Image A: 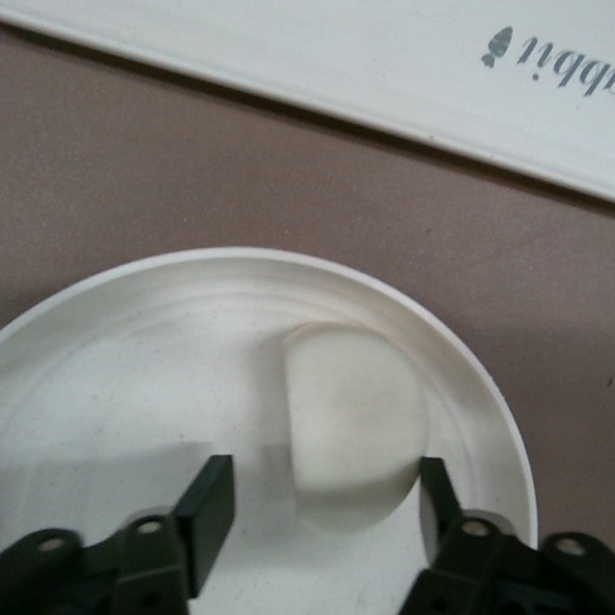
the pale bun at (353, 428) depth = 14.2 centimeters
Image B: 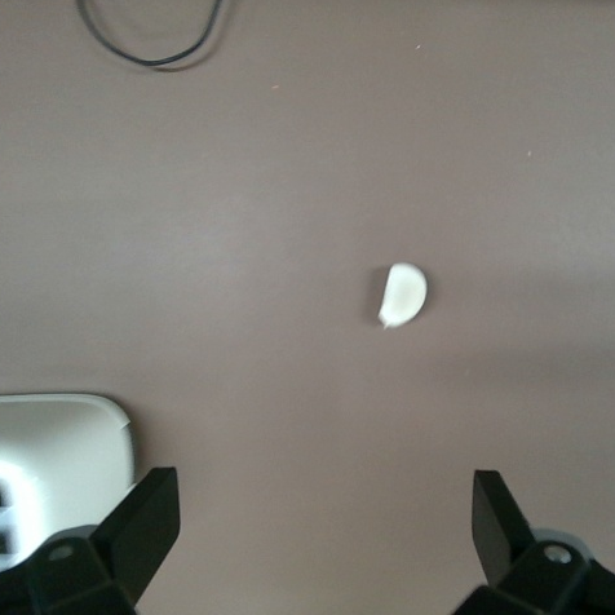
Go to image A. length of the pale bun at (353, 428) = 5.8 centimeters
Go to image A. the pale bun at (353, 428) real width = 4.0 centimeters
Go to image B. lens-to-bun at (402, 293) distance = 53.3 centimeters
